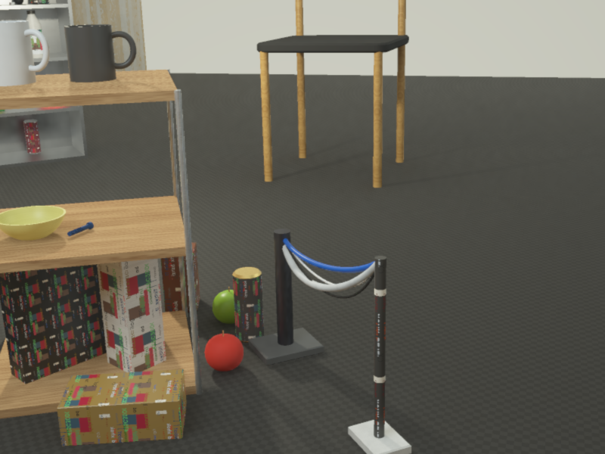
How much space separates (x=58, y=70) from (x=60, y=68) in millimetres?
11

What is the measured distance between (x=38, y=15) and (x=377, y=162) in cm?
155.3

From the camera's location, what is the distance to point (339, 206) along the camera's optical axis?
7.579 feet

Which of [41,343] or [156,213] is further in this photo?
[156,213]

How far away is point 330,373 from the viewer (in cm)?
131.5

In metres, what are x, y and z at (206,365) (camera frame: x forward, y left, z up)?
(1.352, 0.170, -0.244)

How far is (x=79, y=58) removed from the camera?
122.5cm

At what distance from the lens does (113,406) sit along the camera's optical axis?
111.0 cm

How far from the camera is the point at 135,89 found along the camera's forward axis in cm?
113.1

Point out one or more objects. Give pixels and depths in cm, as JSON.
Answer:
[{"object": "box", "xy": [132, 314], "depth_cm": 126.9}, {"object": "bolt", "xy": [82, 228], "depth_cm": 126.1}]

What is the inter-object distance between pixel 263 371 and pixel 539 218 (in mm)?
1130

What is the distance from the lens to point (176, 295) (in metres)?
1.56

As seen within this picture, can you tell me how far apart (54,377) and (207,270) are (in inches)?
22.56

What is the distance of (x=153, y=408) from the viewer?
111.6cm

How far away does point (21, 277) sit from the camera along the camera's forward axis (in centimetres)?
123.0

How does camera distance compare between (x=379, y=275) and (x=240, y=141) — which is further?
(x=240, y=141)

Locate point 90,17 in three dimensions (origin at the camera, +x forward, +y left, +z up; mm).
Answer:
(5380, 1484, 1468)

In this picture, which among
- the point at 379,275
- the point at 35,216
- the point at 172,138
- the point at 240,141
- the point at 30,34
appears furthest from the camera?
the point at 240,141
